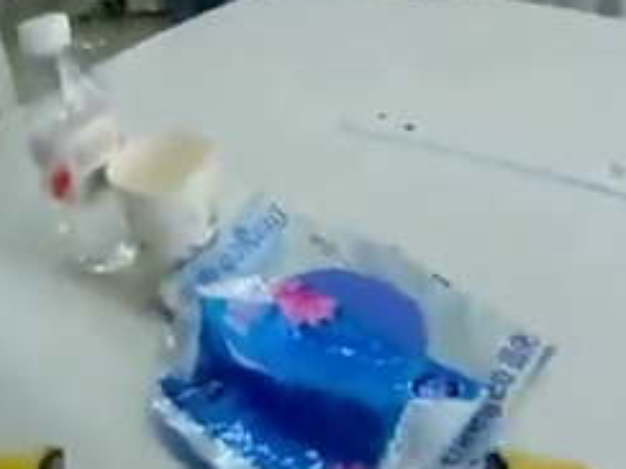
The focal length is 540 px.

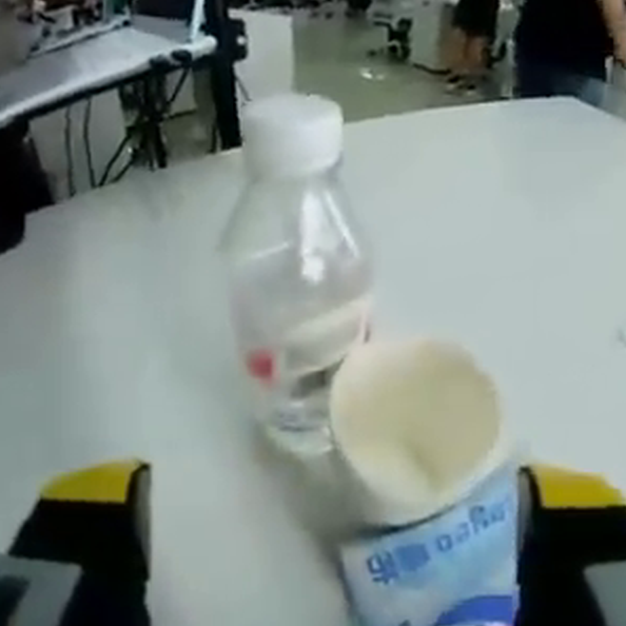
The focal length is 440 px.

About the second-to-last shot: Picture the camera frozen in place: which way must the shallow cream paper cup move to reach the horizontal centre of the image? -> Right
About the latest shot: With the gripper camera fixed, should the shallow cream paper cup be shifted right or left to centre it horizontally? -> Left
